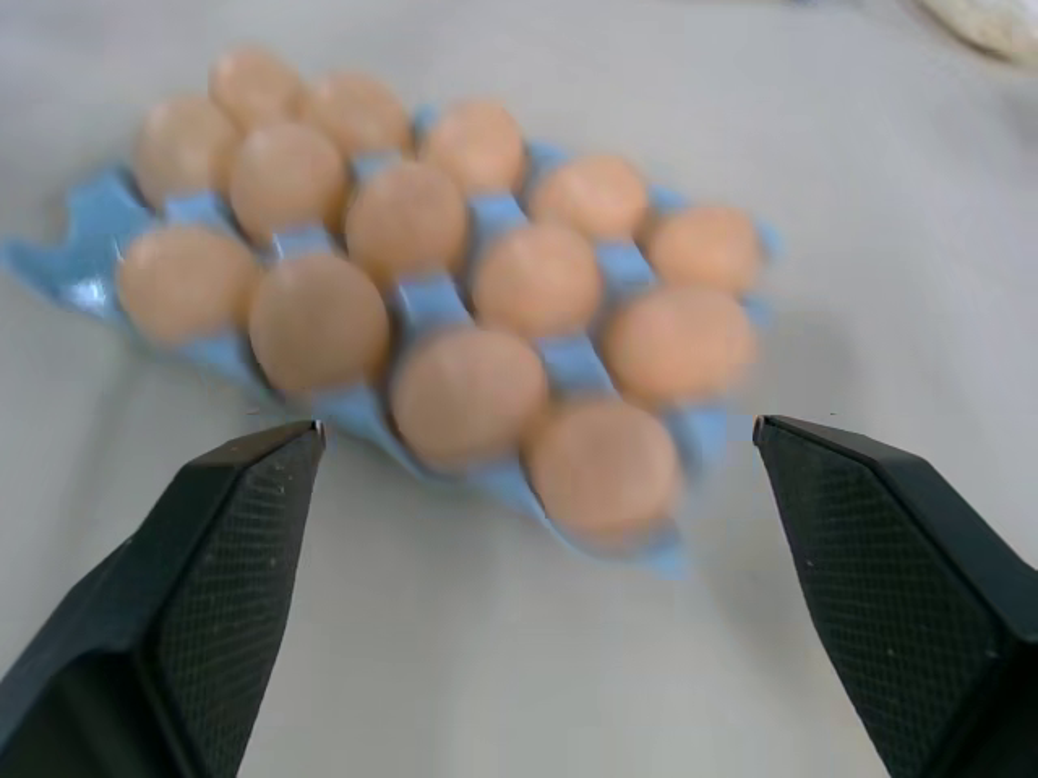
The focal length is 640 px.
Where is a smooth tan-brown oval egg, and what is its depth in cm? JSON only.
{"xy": [185, 276], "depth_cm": 16.3}
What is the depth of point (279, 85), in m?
0.20
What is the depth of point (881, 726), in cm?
6.9
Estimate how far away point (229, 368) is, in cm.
16.4
